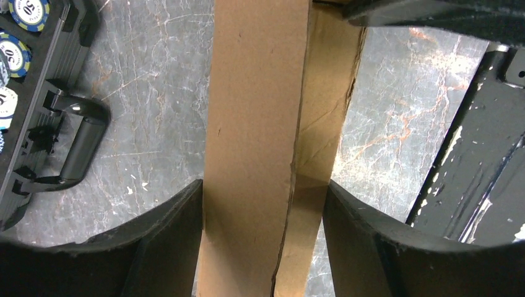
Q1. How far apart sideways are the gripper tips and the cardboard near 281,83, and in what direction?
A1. Looks like 0.007 metres to the right.

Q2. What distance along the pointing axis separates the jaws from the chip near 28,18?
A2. That'd be 0.174 metres.

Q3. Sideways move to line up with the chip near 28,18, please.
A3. My estimate is 0.221 metres to the left.

